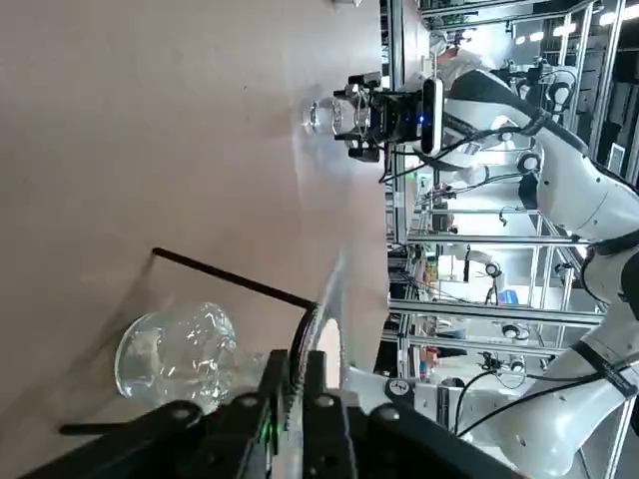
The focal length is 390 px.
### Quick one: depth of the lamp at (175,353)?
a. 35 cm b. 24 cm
b.

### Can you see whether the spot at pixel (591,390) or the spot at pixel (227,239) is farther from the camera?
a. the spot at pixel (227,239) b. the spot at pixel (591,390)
b.

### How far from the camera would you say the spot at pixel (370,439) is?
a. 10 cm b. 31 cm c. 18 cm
a.

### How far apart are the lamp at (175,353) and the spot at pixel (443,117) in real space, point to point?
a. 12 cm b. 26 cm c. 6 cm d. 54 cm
d.

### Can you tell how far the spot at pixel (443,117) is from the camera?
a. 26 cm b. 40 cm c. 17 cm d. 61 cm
d.

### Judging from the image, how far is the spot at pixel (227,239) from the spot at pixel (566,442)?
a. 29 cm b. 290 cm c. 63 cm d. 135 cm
c.

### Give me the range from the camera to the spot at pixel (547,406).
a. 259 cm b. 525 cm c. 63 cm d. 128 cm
c.

